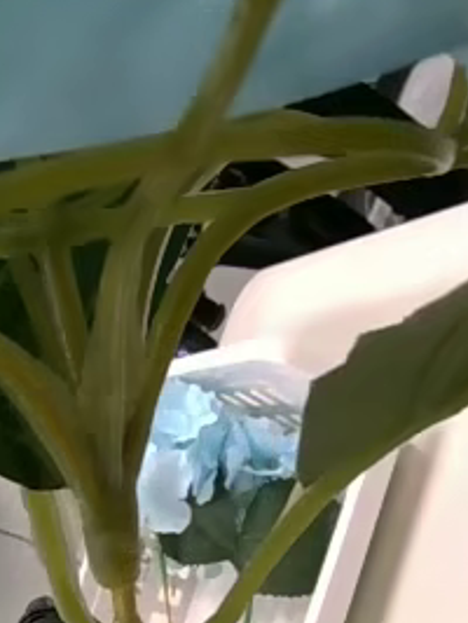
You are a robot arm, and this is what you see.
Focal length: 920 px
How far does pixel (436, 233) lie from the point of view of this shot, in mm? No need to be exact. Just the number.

723

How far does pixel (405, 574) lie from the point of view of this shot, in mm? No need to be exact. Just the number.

571

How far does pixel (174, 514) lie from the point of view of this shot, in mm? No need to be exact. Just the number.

654

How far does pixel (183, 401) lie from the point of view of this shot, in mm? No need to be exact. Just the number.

707

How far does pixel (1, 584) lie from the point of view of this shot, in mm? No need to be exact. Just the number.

2156

